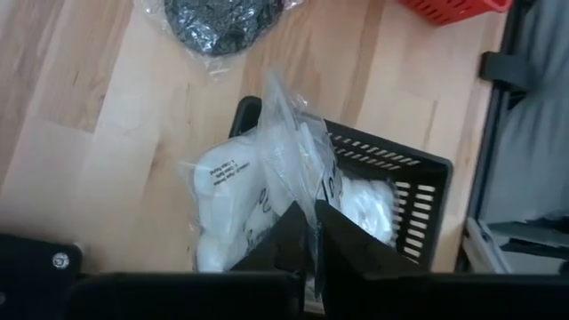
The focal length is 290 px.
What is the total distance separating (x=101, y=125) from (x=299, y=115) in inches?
6.26

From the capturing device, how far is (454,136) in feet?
0.88

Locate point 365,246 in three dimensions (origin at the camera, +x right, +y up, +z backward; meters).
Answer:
(0.019, -0.020, -0.069)

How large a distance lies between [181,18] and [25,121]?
0.13 m

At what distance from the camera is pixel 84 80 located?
0.668 feet

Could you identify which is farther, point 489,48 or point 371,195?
point 489,48

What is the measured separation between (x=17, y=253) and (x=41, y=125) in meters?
0.09

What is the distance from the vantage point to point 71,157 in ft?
0.66

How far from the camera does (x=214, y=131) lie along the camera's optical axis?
22.2 cm

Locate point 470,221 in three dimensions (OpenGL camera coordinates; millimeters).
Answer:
(172, -55, -266)

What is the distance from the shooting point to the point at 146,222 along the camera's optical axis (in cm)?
21.1

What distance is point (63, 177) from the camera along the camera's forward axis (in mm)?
200

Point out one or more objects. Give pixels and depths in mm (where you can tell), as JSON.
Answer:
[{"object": "white sachet", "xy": [266, 192]}, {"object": "black tray", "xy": [418, 192], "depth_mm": 219}]

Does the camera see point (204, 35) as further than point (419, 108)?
No

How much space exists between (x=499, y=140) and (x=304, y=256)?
29.6 centimetres

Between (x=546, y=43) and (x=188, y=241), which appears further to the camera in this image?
(x=546, y=43)

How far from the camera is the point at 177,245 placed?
0.21 metres

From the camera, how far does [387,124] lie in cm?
25.3
